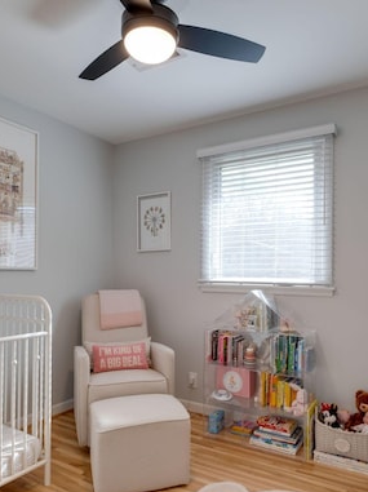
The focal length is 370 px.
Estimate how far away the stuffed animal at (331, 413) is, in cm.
240.4
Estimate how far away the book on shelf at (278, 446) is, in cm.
247.9
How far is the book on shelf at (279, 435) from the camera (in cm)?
251.0
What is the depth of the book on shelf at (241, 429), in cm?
270.3
